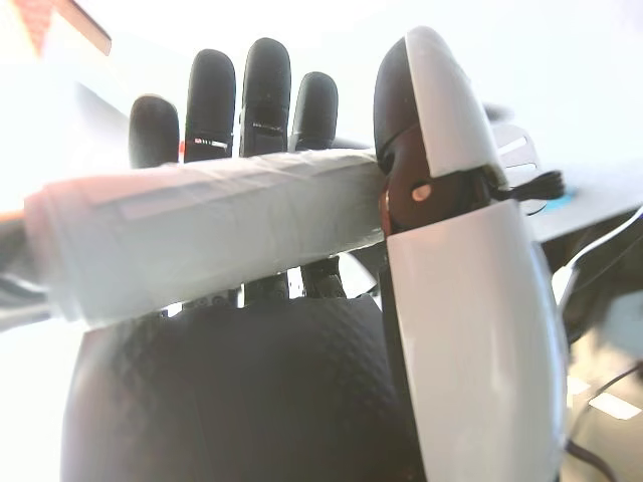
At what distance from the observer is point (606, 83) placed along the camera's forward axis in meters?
0.200

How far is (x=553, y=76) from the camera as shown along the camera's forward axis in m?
0.203

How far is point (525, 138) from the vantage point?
276mm

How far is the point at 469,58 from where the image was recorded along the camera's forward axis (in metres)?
0.198

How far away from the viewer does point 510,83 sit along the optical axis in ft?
0.704

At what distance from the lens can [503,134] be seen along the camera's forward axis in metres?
0.274

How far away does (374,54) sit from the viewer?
0.214 metres
